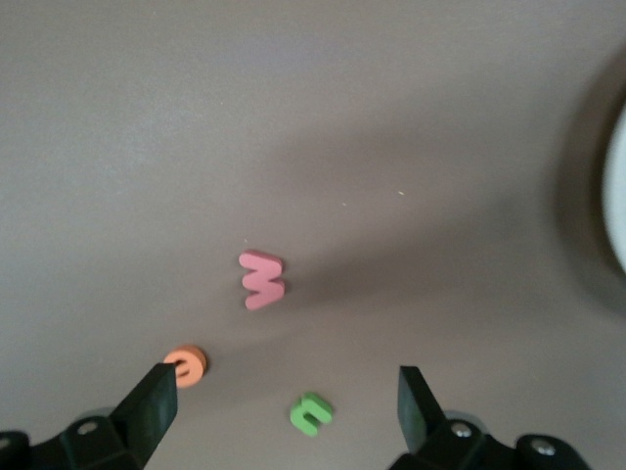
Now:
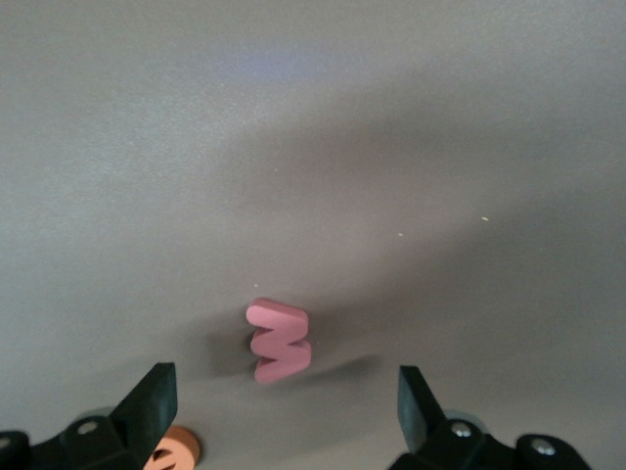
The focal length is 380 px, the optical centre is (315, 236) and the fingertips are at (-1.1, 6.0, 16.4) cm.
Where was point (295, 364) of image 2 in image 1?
[274, 295]
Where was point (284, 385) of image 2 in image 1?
[266, 310]
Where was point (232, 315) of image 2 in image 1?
[228, 261]
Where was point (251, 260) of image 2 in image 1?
[242, 223]
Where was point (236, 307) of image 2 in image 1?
[230, 255]
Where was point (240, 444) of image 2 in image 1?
[235, 356]
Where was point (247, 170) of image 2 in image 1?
[240, 161]
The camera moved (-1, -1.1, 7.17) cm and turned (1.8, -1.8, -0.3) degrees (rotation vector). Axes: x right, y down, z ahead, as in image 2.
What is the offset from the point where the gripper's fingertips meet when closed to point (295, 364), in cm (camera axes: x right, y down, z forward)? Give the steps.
Same point in image 1: (274, 295)
Lens distortion: small
Without the rotation = (274, 295) rotated by (-1.8, 1.8, 0.3) degrees = (286, 307)
Parallax in y = 307 - 364 = -57 px
Pixels from centre = 307 - 236 = 71 px
Depth = (focal length * move down - pixels from centre * move ahead) / parallax = (380 * (-1.1) - 71 * 7.17) / (-57) = (-418 - 509.07) / (-57) = -927.07 / (-57) = 16.3 cm
Right of the camera = (x - centre x) * depth / focal length = (295 - 315) * 16.3 / 380 = -0.9 cm
Down from the camera = (y - centre y) * depth / focal length = (364 - 236) * 16.3 / 380 = 5.5 cm
From the fingertips = (right, down, depth) - fingertips = (-0.9, 5.5, 16.3) - (-1.1, 6.0, 16.4) = (0.2, -0.5, -0.1) cm
Between the fingers? yes
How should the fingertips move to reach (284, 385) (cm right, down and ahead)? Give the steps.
Same point in image 1: (266, 310)
Lens distortion: small
Without the rotation = (266, 310) rotated by (-1.8, 1.8, 0.3) degrees = (277, 322)
Parallax in y = 322 - 385 = -63 px
Pixels from centre = 322 - 236 = 86 px
Depth = (focal length * move down - pixels from centre * move ahead) / parallax = (380 * (-1.1) - 86 * 7.17) / (-63) = (-418 - 616.62) / (-63) = -1034.62 / (-63) = 16.4 cm
Right of the camera = (x - centre x) * depth / focal length = (284 - 315) * 16.4 / 380 = -1.3 cm
Down from the camera = (y - centre y) * depth / focal length = (385 - 236) * 16.4 / 380 = 6.4 cm
From the fingertips = (right, down, depth) - fingertips = (-1.3, 6.4, 16.4) - (-1.1, 6.0, 16.4) = (-0.2, 0.4, 0.0) cm
Between the fingers? yes
